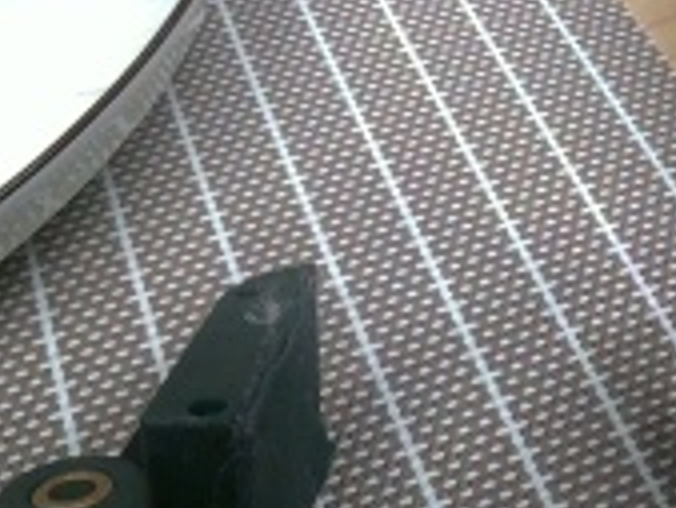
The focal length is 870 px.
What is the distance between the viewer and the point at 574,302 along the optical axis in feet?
0.377

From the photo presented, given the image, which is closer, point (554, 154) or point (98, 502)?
point (98, 502)

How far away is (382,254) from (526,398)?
0.095 ft

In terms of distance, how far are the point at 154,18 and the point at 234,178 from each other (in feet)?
0.085

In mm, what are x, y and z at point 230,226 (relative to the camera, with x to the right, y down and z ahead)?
(-15, -4, 127)

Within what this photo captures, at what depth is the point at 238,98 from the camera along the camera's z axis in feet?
0.459

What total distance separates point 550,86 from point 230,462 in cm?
9.2

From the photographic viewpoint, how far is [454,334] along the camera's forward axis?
11.4 centimetres

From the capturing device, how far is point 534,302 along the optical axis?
0.379 feet

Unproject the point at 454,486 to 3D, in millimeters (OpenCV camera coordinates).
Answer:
(14, 28, 103)

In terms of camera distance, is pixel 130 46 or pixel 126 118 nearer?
pixel 126 118

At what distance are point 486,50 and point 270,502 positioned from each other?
0.093 meters

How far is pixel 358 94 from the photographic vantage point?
0.139 m

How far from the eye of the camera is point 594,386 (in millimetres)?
108

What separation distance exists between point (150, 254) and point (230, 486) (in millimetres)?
63

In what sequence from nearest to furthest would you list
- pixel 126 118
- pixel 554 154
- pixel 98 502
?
pixel 98 502
pixel 126 118
pixel 554 154

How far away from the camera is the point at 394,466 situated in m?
0.105

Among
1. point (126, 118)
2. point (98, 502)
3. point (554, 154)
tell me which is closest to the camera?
point (98, 502)

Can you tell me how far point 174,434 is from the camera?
6.7 centimetres

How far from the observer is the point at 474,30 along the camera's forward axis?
14.5 centimetres

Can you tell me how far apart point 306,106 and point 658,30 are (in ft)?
0.198

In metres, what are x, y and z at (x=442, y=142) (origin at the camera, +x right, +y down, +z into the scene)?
(0.016, -0.017, 0.132)

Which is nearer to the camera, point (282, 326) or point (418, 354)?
point (282, 326)
